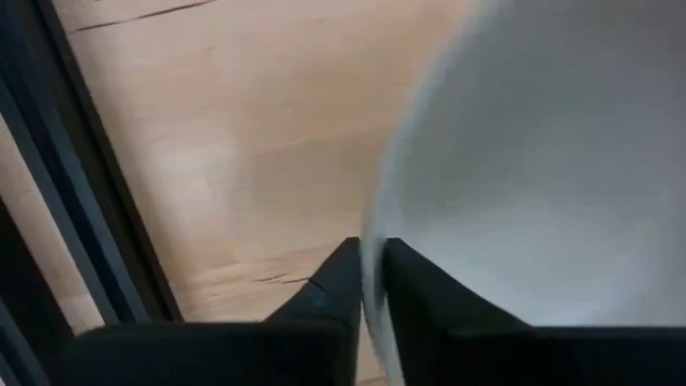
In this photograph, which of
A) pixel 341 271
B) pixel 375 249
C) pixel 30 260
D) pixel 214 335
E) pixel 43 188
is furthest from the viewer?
pixel 30 260

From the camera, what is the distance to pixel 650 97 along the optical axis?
4.67 inches

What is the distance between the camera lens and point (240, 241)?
161 millimetres

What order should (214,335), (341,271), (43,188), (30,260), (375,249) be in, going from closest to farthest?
1. (214,335)
2. (341,271)
3. (375,249)
4. (43,188)
5. (30,260)

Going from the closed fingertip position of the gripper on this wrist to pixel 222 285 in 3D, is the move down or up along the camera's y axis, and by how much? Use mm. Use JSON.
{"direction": "down", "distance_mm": 24}

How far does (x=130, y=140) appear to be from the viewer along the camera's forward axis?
14.8 centimetres

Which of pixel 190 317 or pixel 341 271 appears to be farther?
pixel 190 317

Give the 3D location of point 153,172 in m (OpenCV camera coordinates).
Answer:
(-0.084, -0.010, 0.151)

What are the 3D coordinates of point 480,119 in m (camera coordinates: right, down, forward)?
(0.046, -0.026, 0.118)

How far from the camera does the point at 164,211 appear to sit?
157 millimetres

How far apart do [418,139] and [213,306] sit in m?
0.128

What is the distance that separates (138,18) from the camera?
134 millimetres

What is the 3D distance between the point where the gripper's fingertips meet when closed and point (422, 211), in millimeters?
25

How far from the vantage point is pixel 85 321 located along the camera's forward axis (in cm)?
16.6

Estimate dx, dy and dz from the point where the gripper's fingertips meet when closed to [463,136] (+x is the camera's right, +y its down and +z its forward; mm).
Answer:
(31, -39, 10)

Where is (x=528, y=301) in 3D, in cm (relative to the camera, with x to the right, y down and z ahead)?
(7.1, 4.1, 13.4)

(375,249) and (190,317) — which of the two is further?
(190,317)

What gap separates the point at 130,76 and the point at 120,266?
0.078 meters

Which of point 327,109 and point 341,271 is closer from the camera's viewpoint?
point 341,271

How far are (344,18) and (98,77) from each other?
0.338 feet

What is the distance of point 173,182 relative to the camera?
153mm

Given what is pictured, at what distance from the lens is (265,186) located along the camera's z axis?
0.154 meters

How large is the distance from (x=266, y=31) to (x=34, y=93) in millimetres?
88

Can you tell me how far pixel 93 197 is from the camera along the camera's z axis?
134 mm

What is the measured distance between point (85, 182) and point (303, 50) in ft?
0.326

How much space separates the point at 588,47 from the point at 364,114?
0.079 metres

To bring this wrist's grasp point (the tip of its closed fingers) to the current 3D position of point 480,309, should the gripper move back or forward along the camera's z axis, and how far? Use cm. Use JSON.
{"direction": "back", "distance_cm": 4.6}
